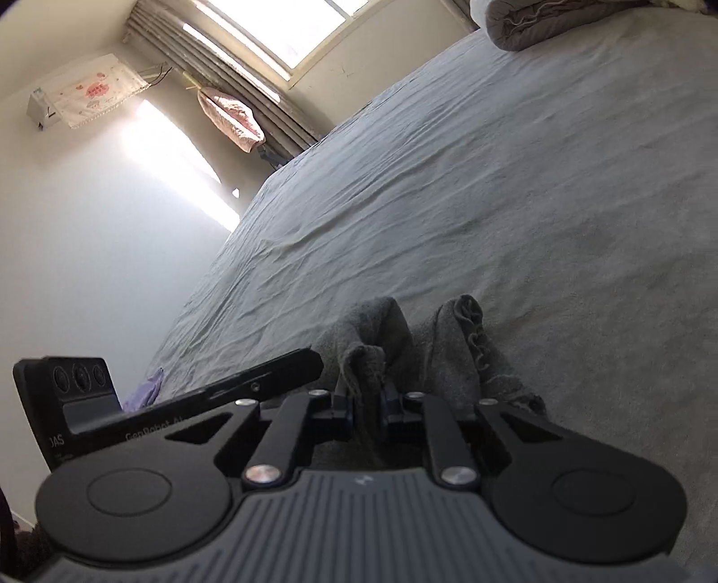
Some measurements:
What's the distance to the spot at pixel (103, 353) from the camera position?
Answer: 133.2cm
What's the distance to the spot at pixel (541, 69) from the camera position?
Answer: 33.3cm
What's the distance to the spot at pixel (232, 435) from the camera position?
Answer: 7.0cm
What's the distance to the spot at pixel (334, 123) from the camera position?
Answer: 238.9cm
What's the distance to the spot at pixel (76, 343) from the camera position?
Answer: 123.3cm
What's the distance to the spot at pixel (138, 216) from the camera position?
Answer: 168.0cm
